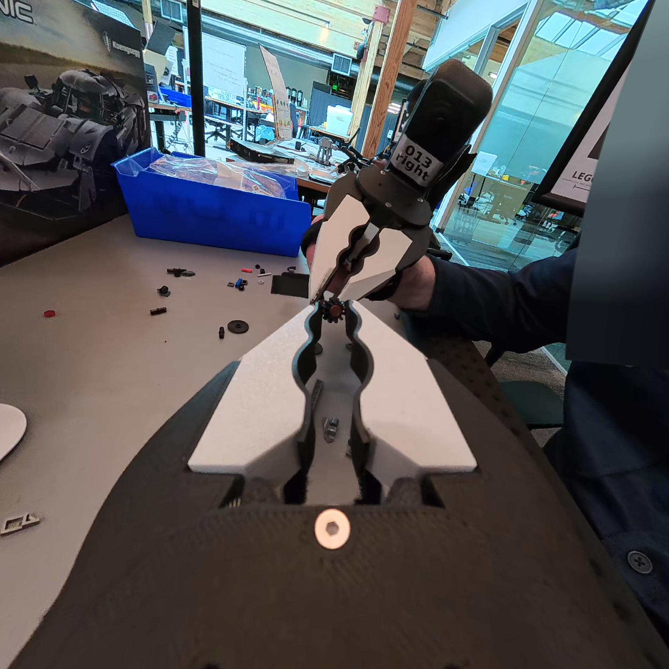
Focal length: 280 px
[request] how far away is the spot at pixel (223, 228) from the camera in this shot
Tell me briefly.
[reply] It's 46.9 cm away.
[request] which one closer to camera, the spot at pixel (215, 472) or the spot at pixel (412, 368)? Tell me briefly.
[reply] The spot at pixel (215, 472) is in front.
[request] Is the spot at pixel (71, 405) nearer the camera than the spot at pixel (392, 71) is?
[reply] Yes.
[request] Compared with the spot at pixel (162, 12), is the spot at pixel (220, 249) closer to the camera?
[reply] Yes.
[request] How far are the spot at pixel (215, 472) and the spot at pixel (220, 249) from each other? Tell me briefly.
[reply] About 49.5 cm, straight-line.
